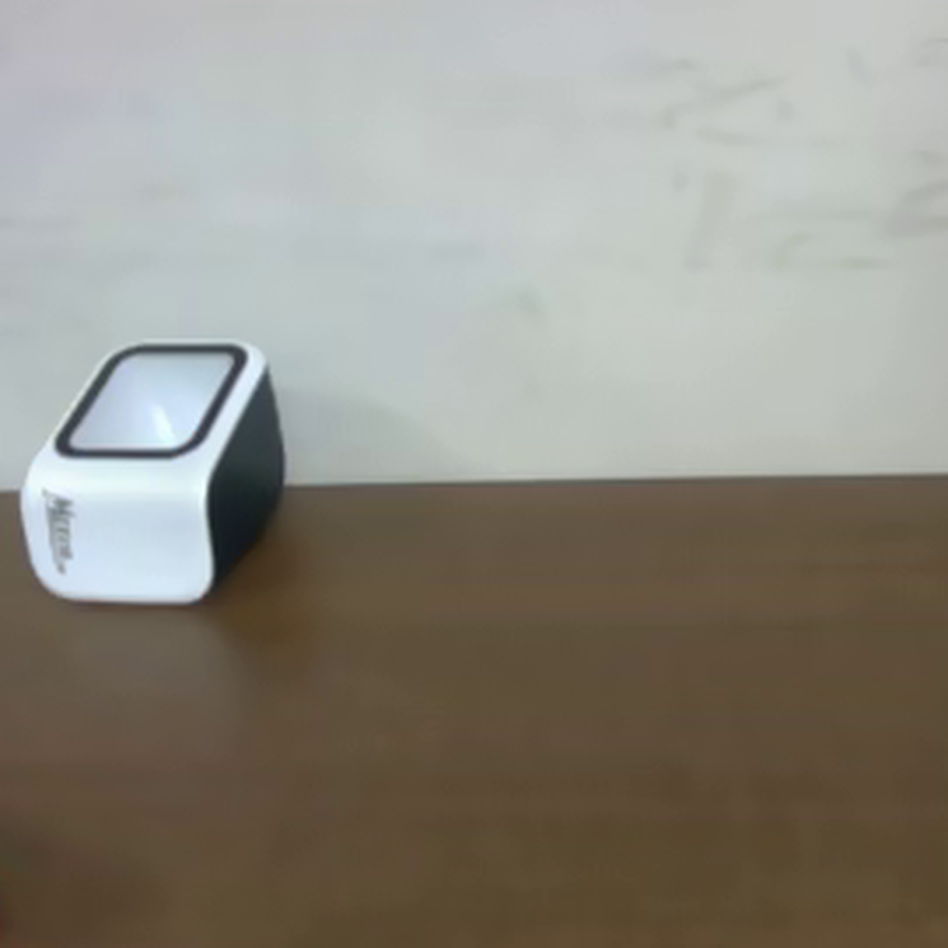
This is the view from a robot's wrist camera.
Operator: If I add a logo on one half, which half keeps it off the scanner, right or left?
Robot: right
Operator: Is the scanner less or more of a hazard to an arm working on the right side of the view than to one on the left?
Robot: less
